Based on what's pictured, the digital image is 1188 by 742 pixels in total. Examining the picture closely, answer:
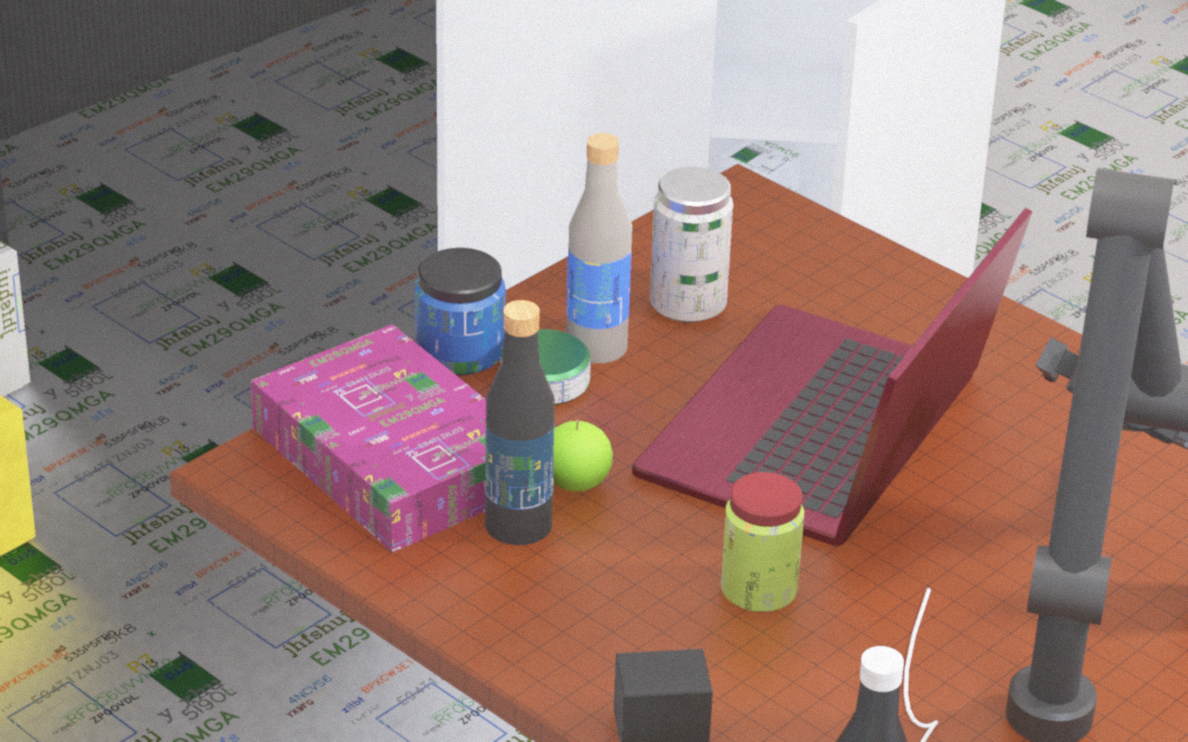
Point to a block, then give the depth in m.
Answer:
[663,697], 2.350 m

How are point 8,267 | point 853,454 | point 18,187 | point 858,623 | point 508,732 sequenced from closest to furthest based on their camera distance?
point 858,623 → point 853,454 → point 508,732 → point 8,267 → point 18,187

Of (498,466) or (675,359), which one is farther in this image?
(675,359)

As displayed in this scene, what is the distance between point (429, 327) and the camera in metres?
2.782

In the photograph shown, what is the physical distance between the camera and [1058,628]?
2.346 metres

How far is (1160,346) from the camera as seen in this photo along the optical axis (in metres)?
2.335

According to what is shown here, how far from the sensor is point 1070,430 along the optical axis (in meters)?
2.303

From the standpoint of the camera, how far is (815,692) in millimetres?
2448

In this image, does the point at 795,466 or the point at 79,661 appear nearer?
the point at 795,466

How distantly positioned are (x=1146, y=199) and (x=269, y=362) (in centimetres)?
217.8

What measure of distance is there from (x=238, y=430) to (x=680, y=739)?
1807 mm

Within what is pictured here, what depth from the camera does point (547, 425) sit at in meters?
2.537

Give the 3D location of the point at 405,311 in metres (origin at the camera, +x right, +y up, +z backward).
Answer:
(-0.279, 0.088, -4.334)

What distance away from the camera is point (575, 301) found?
280.1cm

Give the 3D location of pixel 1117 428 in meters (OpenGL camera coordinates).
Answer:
(0.410, -0.045, -2.294)

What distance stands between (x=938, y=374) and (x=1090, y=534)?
1.213 ft

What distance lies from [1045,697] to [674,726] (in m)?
0.304

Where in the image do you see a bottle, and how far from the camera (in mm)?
[600,257], 2761 mm

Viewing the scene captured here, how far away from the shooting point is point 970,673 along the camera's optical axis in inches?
97.33
